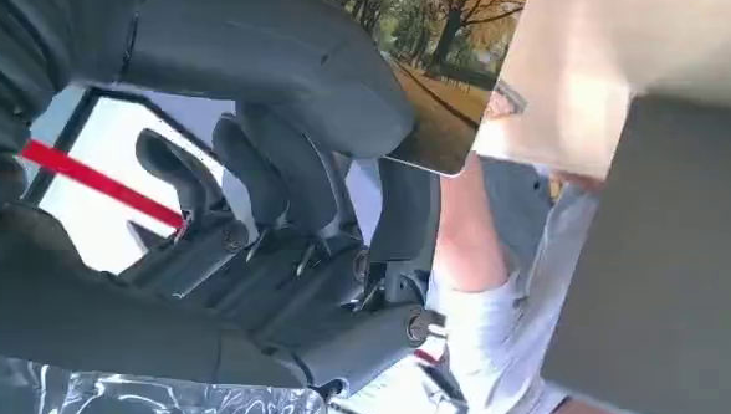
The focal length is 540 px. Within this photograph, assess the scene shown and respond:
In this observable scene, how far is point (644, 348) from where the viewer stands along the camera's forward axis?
11.14 inches

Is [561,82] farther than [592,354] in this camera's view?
Yes

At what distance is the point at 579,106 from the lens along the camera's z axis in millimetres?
470

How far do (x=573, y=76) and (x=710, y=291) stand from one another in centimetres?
20.8

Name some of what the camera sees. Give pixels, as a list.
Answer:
- card (448,13)

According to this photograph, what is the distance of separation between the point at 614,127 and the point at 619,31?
13.5 centimetres

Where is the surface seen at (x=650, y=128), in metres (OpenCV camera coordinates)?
(0.208, -0.057, 0.381)

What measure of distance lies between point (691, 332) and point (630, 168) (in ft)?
0.400

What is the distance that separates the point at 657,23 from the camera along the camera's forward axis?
1.127 ft

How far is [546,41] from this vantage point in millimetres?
407

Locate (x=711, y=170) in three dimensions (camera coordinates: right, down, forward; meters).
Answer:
(0.233, -0.024, 0.349)

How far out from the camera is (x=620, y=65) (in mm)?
397

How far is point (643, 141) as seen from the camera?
374 millimetres

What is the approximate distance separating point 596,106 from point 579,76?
0.044 m

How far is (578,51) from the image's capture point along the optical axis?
40.2 cm

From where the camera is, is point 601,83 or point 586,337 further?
point 601,83

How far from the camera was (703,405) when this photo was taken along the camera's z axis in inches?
10.24

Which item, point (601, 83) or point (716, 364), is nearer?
point (716, 364)
